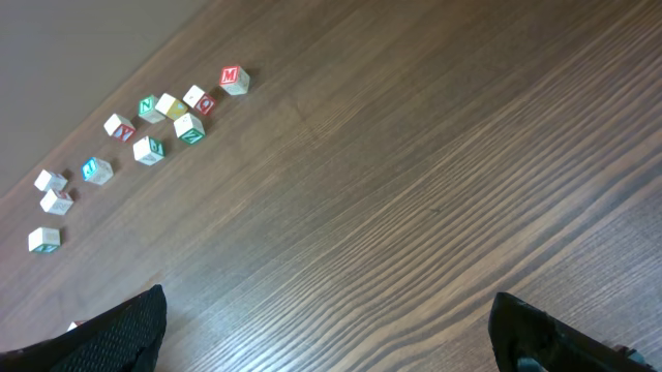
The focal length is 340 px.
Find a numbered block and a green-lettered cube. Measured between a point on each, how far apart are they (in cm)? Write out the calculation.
Numbered block: at (235, 79), depth ≈ 49.5 cm
Green-lettered cube: at (148, 113), depth ≈ 54.4 cm
Gap in the image plane ≈ 16.1 cm
Depth gap = 54.4 - 49.5 = 4.9 cm
Straight-line distance = sqrt(gap in the image plane^2 + depth gap^2) = sqrt(16.1^2 + 4.9^2) = 16.8 cm
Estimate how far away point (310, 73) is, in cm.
48.6
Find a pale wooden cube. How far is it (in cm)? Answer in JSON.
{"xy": [49, 181], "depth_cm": 57.5}
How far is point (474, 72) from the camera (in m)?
0.40
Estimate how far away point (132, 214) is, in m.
0.52
